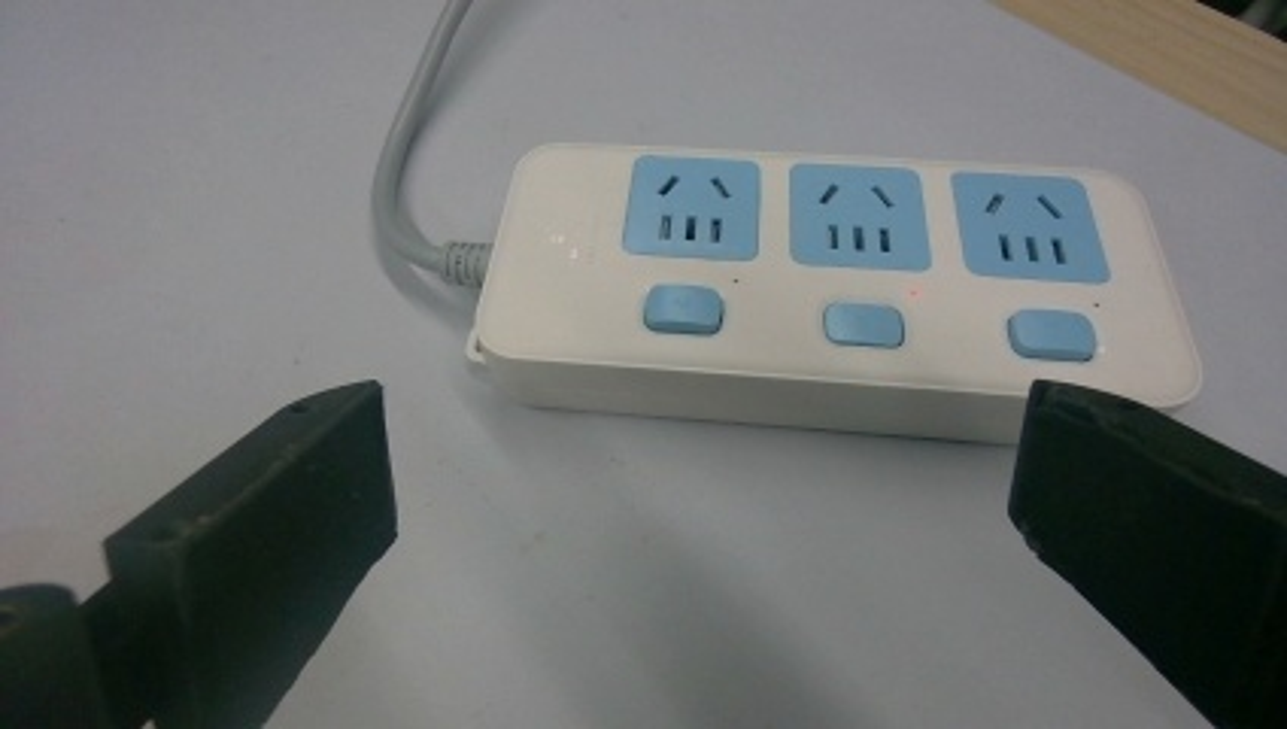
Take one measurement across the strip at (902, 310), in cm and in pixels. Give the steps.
Actual size ≈ 22.9 cm
Opposite edges: (377, 169), (1197, 390)
Apparent size = √((1197 − 377)² + (390 − 169)²) = 849 px
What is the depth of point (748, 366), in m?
0.149
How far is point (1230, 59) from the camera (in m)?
0.242
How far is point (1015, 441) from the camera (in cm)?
16.3
